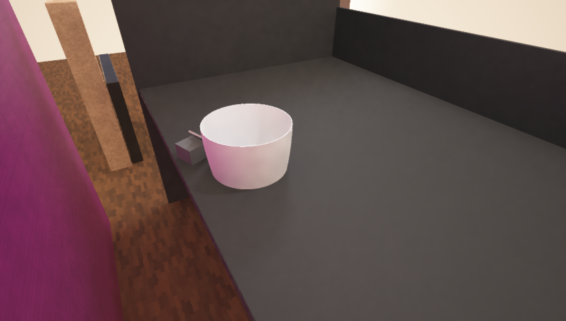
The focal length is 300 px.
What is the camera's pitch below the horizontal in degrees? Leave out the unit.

35

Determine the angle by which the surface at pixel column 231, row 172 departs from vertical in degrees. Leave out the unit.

6

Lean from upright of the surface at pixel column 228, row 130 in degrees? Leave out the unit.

5

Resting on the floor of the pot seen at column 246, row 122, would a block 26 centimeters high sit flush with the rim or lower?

Nope

